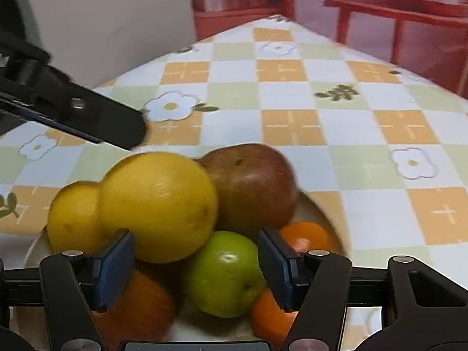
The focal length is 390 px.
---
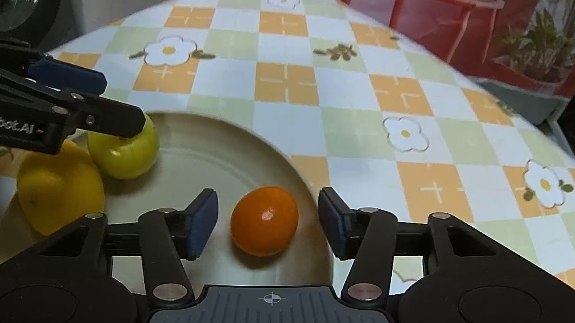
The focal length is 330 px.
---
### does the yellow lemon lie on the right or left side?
left

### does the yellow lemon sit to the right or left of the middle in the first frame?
left

